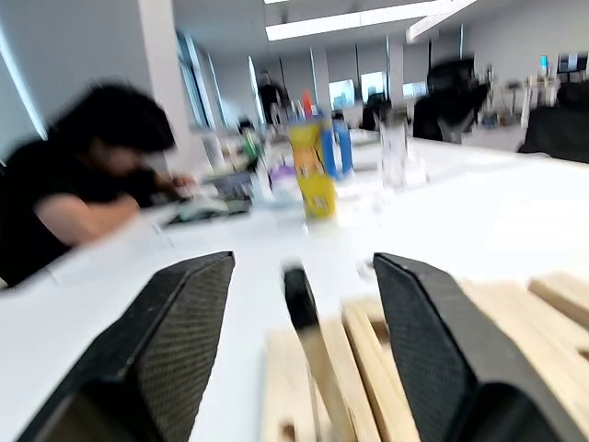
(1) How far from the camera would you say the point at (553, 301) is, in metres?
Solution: Approximately 0.253 metres.
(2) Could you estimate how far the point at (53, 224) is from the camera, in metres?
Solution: 0.616 metres, roughly.
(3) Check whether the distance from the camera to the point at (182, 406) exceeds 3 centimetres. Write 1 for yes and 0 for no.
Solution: 1
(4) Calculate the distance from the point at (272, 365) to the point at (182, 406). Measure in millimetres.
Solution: It's about 174 millimetres.
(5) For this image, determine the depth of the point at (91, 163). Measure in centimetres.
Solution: It's about 78.6 centimetres away.
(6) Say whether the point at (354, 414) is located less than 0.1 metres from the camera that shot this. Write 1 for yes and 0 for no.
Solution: 0
